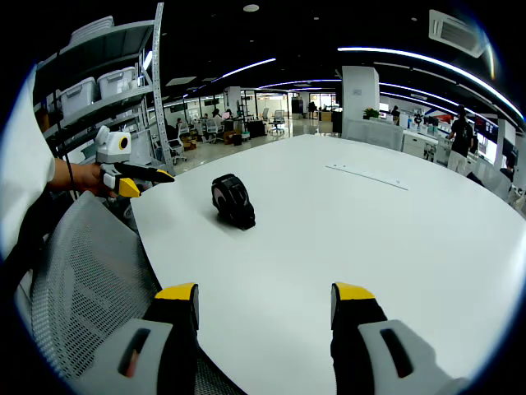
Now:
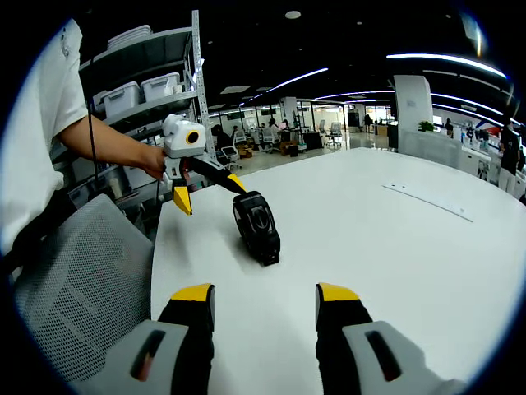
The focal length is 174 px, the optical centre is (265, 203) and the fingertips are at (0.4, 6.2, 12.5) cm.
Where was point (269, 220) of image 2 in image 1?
[245, 194]
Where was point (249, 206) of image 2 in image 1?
[230, 185]
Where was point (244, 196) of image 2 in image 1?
[222, 178]
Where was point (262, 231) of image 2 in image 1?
[241, 203]
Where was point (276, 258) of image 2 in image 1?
[253, 223]
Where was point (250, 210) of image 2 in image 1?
[231, 187]
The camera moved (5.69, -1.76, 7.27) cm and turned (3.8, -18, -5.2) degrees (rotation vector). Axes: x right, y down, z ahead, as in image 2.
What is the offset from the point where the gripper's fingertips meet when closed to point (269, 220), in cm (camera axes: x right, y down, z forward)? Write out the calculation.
Match in image 1: (245, 194)
Lens distortion: small
Corrected for the turn = (245, 194) rotated by (-3.8, 18, 5.2) degrees = (301, 206)
Shift in x = 301 - 269 = 32 px
Pixels from centre = 301 - 265 = 36 px
Depth = (focal length · move right - pixels from centre · move ahead) / shift = (174 · 5.69 - 36 · 7.27) / 32 = (990.06 - 261.72) / 32 = 728.34 / 32 = 22.8 cm
Right of the camera = (x - centre x) · depth / focal length = (269 - 265) · 22.8 / 174 = 0.5 cm
Down from the camera = (y - centre y) · depth / focal length = (220 - 203) · 22.8 / 174 = 2.2 cm
From the fingertips = (right, down, depth) - fingertips = (0.5, 2.2, 22.8) - (0.4, 6.2, 12.5) = (0.1, -4.0, 10.3) cm
Would the fingertips close on that exact spot? no
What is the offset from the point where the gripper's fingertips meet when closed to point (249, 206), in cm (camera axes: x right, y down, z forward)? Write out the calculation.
Match in image 1: (230, 185)
Lens distortion: small
Corrected for the turn = (230, 185) rotated by (-3.8, 18, 5.2) degrees = (286, 196)
Shift in x = 286 - 249 = 37 px
Pixels from centre = 286 - 265 = 21 px
Depth = (focal length · move right - pixels from centre · move ahead) / shift = (174 · 5.69 - 21 · 7.27) / 37 = (990.06 - 152.67) / 37 = 837.39 / 37 = 22.6 cm
Right of the camera = (x - centre x) · depth / focal length = (249 - 265) · 22.6 / 174 = -2.1 cm
Down from the camera = (y - centre y) · depth / focal length = (206 - 203) · 22.6 / 174 = 0.4 cm
From the fingertips = (right, down, depth) - fingertips = (-2.1, 0.4, 22.6) - (0.4, 6.2, 12.5) = (-2.5, -5.8, 10.1) cm
Would the fingertips close on that exact spot? no
